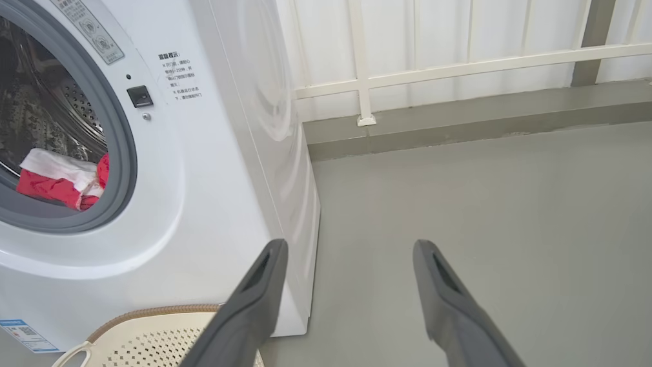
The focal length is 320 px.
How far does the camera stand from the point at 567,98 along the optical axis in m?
1.048

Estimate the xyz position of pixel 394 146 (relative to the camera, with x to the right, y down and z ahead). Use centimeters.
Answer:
(23.0, -12.4, 107.9)

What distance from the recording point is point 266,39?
0.526 meters

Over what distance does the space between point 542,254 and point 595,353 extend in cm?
20.7

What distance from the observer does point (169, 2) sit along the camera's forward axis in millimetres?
292

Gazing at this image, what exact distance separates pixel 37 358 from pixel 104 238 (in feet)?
1.429

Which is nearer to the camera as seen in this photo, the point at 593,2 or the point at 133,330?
the point at 133,330

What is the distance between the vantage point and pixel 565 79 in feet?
3.771

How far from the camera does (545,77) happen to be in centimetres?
115.2

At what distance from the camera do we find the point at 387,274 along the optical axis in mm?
647

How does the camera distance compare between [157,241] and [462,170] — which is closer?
[157,241]

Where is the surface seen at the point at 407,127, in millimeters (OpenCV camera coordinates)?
(275, -189, 1084)

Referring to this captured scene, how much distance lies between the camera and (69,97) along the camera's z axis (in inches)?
24.63

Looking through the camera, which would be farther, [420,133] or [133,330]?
[420,133]

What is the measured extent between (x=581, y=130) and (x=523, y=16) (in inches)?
16.24

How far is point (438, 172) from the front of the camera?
92.5cm

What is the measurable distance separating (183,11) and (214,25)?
43 millimetres

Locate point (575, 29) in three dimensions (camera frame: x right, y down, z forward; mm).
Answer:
(827, -513, 1018)

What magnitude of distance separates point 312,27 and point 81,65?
0.819 meters

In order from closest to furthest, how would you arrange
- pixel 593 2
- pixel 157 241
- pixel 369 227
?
pixel 157 241 < pixel 369 227 < pixel 593 2

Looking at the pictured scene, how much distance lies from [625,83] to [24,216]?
5.468 feet

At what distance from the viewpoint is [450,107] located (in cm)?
115.9

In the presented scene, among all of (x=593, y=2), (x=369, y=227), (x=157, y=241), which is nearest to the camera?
(x=157, y=241)
